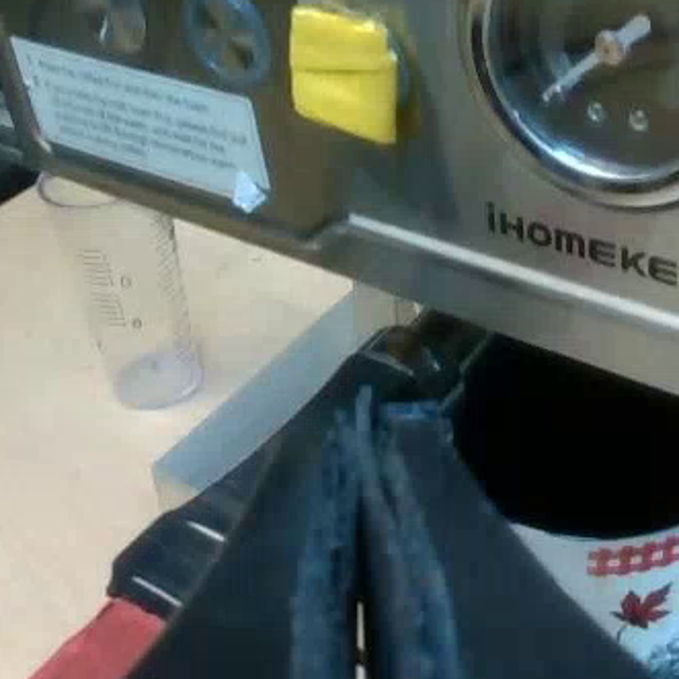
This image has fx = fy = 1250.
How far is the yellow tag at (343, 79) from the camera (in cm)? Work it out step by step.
Actual span ≈ 2.0 cm
Edges: (343, 9), (343, 132)
Apparent span = 132 - 9 = 123 px
Distance = focal length * actual span / apparent span = 1250 * 2.0 / 123 = 20.3 cm
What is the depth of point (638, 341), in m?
0.191
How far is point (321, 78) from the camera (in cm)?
19.9
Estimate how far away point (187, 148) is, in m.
0.233
